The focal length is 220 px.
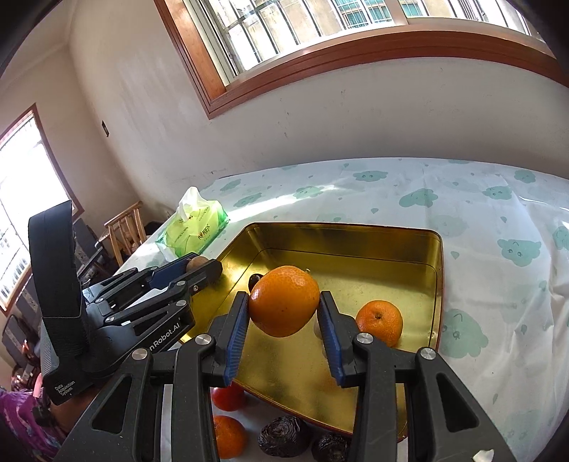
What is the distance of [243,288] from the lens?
271 mm

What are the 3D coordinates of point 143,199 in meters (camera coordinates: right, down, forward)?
(-1.653, -0.491, 2.175)

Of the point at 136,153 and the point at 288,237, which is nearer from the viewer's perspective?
the point at 288,237

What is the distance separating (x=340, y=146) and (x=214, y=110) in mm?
515

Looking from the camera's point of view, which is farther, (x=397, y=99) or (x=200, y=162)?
(x=200, y=162)

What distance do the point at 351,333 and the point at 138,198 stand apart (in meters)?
2.969

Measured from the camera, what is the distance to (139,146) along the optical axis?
1337 millimetres

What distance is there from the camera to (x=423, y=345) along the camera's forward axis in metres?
0.139

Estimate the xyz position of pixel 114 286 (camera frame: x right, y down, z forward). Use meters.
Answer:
(-0.153, 0.041, 0.152)

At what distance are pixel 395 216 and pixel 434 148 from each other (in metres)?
0.323

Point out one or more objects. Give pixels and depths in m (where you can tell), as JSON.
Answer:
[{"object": "red tomato-like fruit", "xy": [229, 396], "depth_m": 0.144}, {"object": "tablecloth", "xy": [498, 213]}, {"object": "smaller mandarin", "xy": [379, 321], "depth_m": 0.145}, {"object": "big orange", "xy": [283, 301], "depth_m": 0.100}, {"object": "purple sleeve", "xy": [17, 419]}]

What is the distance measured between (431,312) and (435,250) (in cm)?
5.7

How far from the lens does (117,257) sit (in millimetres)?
1125

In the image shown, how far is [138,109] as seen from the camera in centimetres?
99.9

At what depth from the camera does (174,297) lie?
0.134m

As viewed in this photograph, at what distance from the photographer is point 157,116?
0.945m

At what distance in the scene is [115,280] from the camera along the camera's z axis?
0.159m

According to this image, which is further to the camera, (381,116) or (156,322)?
(381,116)
